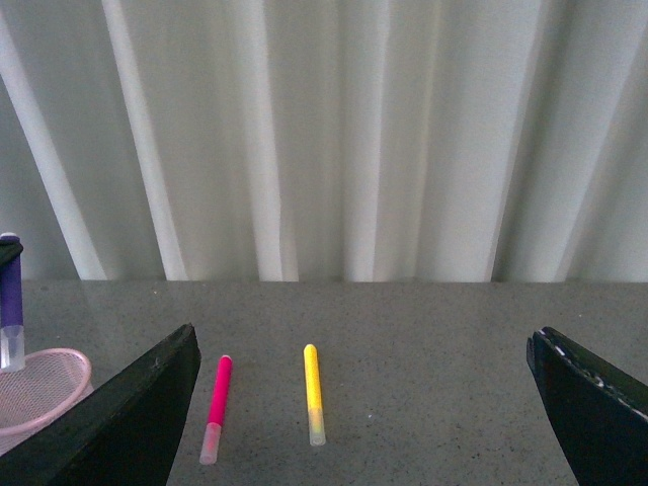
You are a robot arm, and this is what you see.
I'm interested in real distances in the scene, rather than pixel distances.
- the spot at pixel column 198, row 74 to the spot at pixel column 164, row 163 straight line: 12.7 centimetres
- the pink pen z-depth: 42.8 centimetres
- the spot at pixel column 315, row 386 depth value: 44.9 centimetres
